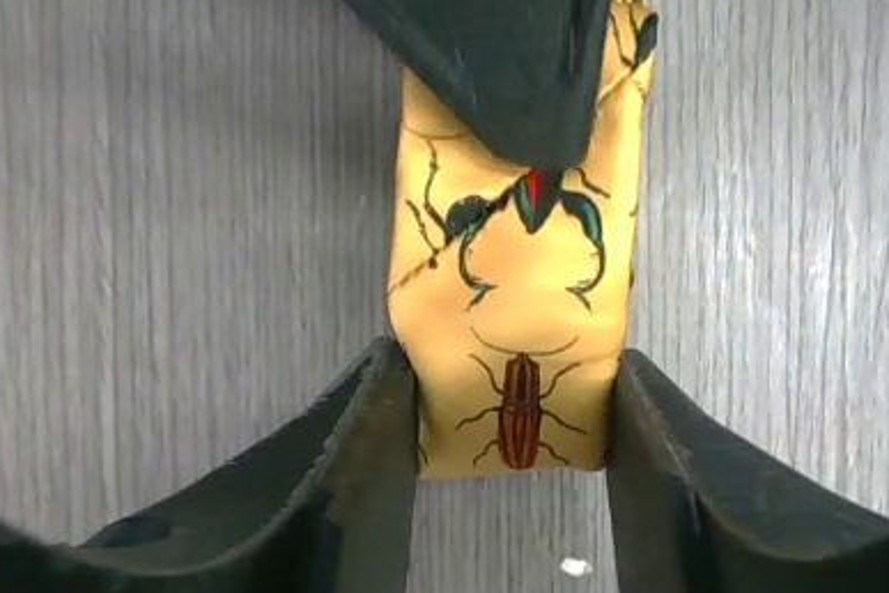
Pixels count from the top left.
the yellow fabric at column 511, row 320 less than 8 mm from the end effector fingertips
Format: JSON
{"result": false}
